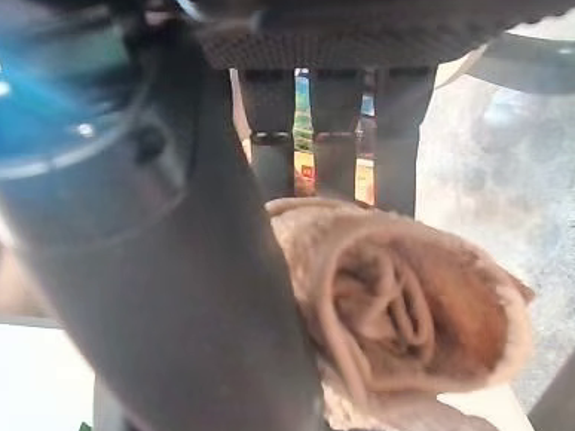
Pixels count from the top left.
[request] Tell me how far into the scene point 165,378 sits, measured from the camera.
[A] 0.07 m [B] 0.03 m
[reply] A
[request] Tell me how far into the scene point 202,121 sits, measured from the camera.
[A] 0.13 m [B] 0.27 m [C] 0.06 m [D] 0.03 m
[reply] C
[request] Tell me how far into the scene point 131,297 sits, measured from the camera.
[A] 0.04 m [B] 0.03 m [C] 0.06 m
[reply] C
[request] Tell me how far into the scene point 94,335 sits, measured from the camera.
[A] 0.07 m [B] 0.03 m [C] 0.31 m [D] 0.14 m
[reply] A
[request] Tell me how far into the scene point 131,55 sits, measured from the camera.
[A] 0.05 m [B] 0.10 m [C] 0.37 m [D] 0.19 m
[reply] A
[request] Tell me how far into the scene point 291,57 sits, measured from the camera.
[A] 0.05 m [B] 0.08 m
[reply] B
